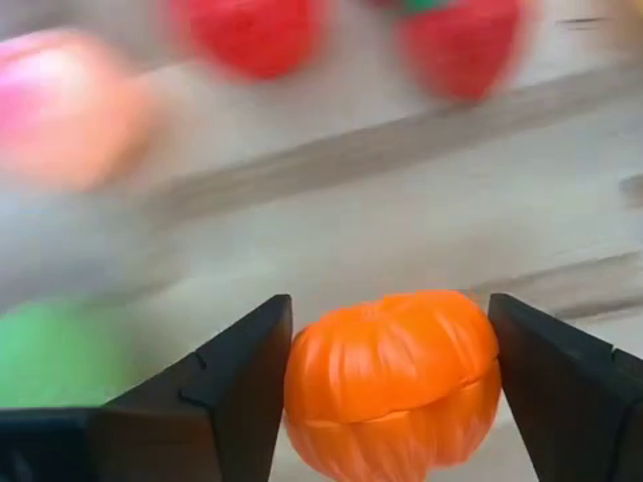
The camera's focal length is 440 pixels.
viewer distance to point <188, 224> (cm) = 19.2
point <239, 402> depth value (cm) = 6.5
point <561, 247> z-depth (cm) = 16.7
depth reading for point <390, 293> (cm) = 18.1
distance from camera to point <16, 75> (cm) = 15.1
